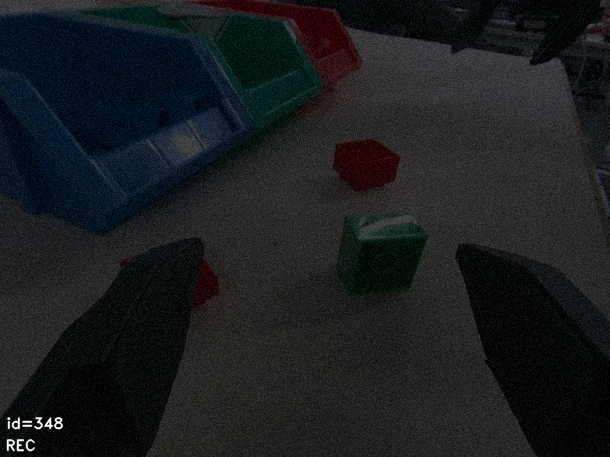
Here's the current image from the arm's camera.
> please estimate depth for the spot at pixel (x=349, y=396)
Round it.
13cm
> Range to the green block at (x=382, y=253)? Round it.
16cm
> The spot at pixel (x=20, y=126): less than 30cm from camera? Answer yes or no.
Yes
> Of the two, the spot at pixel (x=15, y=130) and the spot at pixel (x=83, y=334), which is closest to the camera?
The spot at pixel (x=83, y=334)
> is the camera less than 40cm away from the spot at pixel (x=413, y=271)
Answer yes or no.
Yes
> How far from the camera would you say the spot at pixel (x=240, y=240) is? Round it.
20cm
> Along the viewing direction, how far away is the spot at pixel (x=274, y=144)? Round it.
30cm
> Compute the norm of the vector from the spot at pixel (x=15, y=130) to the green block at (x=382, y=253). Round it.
17cm
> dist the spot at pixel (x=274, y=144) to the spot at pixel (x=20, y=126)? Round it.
17cm
